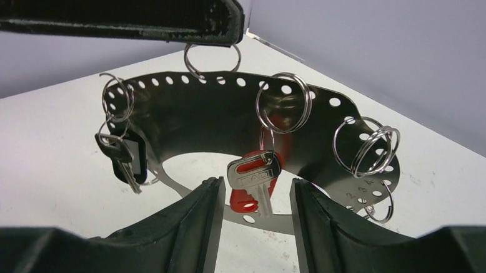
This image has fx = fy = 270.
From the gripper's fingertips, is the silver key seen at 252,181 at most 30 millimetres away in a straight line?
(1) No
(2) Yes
2
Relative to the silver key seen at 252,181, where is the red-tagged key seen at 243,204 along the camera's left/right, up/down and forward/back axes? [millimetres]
5 millimetres left; 13 millimetres down; 9 millimetres forward
